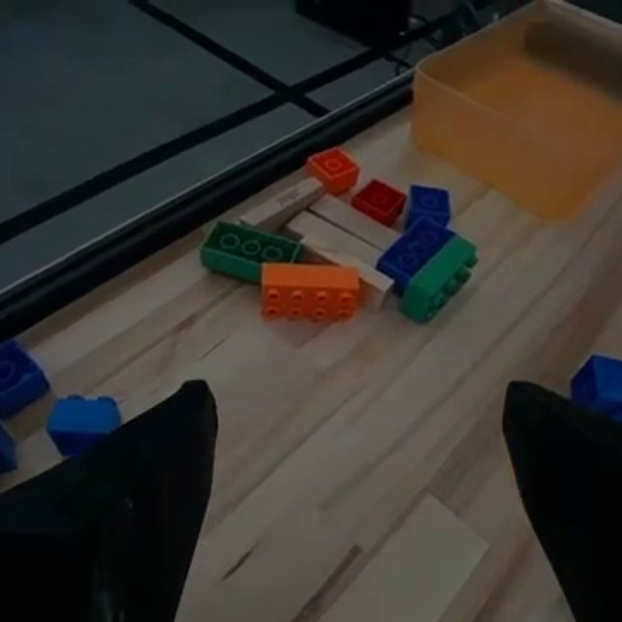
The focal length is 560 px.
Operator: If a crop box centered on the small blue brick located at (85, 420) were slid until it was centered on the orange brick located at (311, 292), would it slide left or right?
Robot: right
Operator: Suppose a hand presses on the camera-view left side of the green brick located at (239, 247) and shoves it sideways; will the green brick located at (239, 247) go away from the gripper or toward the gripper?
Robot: toward the gripper
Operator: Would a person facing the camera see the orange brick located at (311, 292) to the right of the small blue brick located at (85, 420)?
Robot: no
